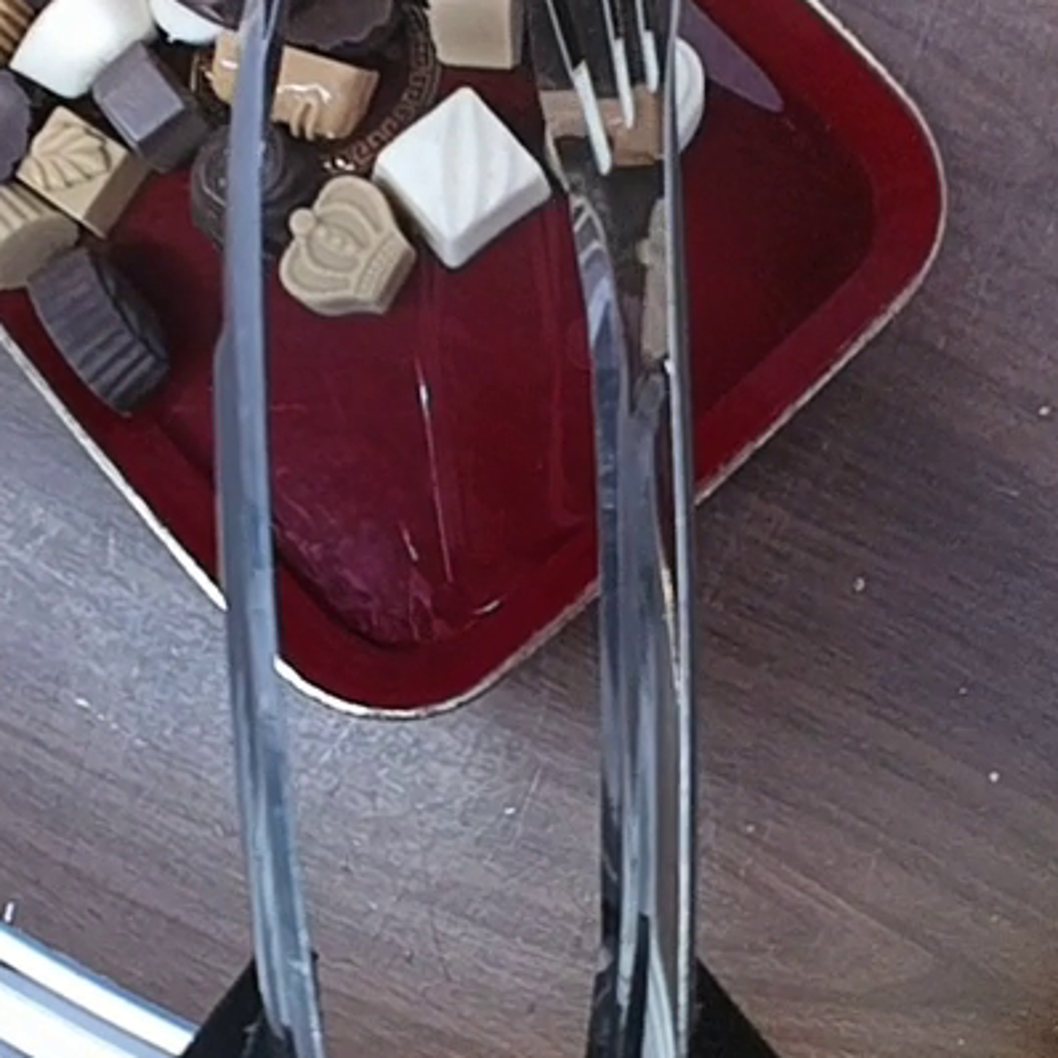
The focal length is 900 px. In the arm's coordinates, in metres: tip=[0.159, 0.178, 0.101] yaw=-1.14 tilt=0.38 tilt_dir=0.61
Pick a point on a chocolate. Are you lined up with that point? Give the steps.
Chocolate: at (107, 333)
Spot straight below the gripper: (504, 739)
Offset right in the image ≈ -0.072 m
Offset up in the image ≈ 0.086 m
Image right, in the arm's axes = (cos(yaw), sin(yaw)) = (cos(-1.14), sin(-1.14)) = (0.418, -0.909)
Image up, in the arm's axes = (-sin(yaw), cos(yaw)) = (0.909, 0.418)
Move = offset right × image right + offset up × image up = -0.072 × (0.418, -0.909) + 0.086 × (0.909, 0.418) = (0.048, 0.101) m
Goal = tip + move = (0.159, 0.178) + (0.048, 0.101) = (0.207, 0.279) m
Distance to move = √(0.048² + 0.101²) = 0.112 m
Lined up (within 0.02 m)? 0.112 ≥ 0.02, so no
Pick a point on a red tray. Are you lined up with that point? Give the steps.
Red tray: at (431, 421)
Spot straight below the gripper: (504, 739)
Offset right in the image ≈ -0.014 m
Offset up in the image ≈ 0.068 m
Image right, in the arm's axes = (cos(yaw), sin(yaw)) = (cos(-1.14), sin(-1.14)) = (0.418, -0.909)
Image up, in the arm's axes = (-sin(yaw), cos(yaw)) = (0.909, 0.418)
Move = offset right × image right + offset up × image up = -0.014 × (0.418, -0.909) + 0.068 × (0.909, 0.418) = (0.056, 0.041) m
Goal = tip + move = (0.159, 0.178) + (0.056, 0.041) = (0.215, 0.219) m
Distance to move = √(0.056² + 0.041²) = 0.069 m
Lined up (within 0.02 m)? 0.069 ≥ 0.02, so no
